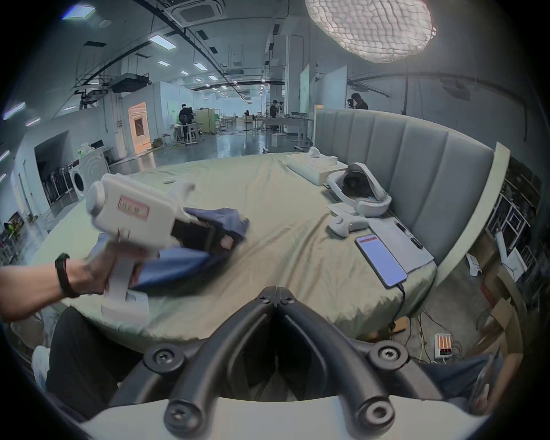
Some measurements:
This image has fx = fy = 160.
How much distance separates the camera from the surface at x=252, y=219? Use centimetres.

roughly 47.7 centimetres

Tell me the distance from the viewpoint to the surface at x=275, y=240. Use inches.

roughly 15.9 inches

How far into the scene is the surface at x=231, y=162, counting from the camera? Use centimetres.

roughly 96.7 centimetres

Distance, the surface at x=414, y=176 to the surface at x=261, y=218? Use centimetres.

roughly 50.6 centimetres

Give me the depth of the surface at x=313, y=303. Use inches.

roughly 10.6 inches

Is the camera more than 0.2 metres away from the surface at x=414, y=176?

yes

